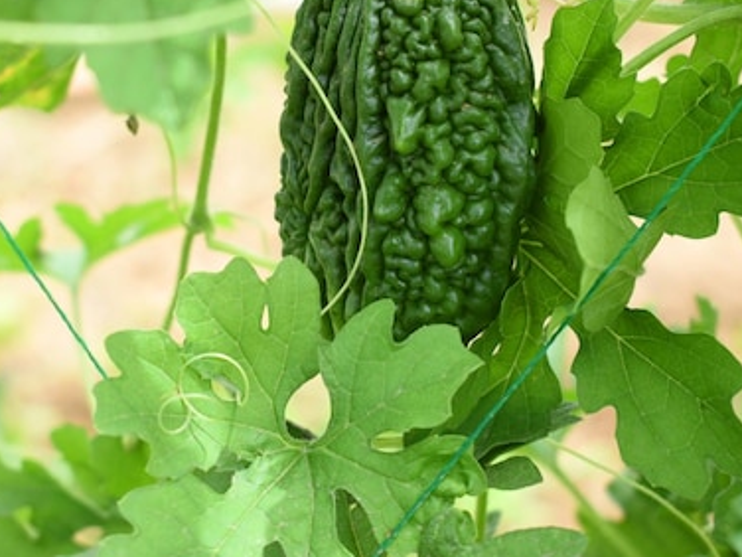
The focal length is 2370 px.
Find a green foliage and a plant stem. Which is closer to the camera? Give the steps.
Green foliage: pixel (727, 164), depth ≈ 90.4 cm
Plant stem: pixel (206, 164), depth ≈ 99.5 cm
Compare the depths: 90.4 < 99.5
Closer: green foliage
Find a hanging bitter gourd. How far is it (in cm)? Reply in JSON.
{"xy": [411, 139], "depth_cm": 88.0}
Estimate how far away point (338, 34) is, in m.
0.901
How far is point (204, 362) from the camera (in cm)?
90.3
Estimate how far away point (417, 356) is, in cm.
86.8
